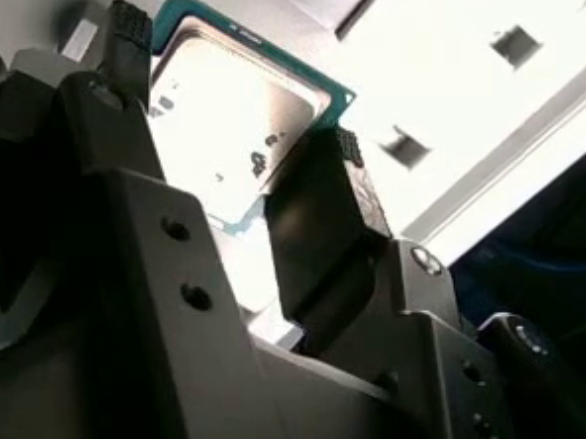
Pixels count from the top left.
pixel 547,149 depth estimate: 0.24 m
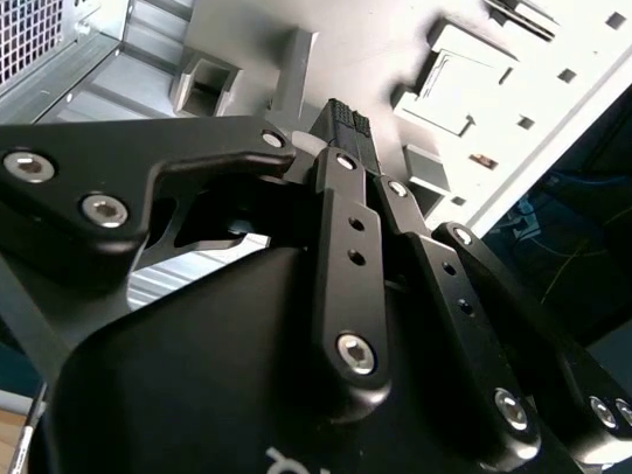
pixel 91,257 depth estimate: 0.07 m
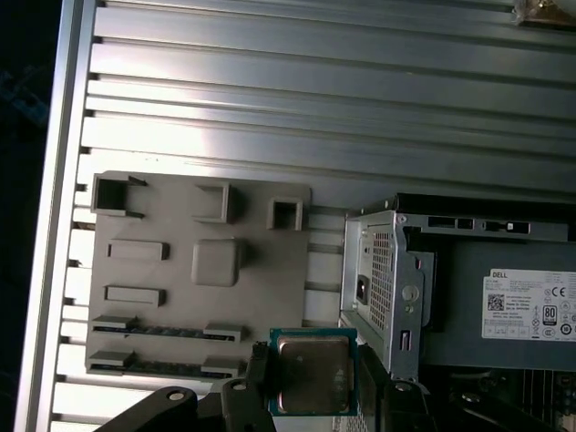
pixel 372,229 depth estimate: 0.32 m
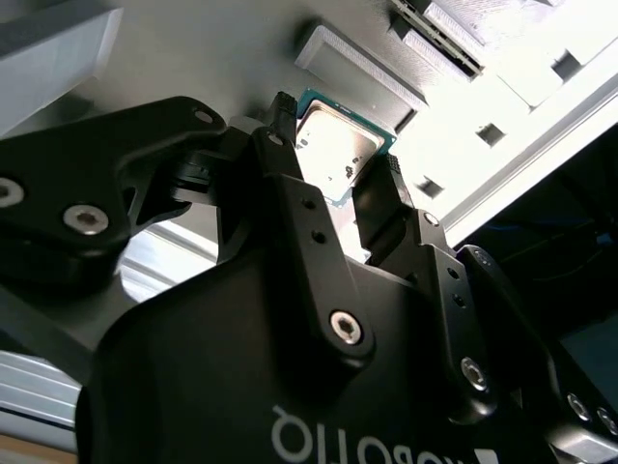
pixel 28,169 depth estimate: 0.07 m
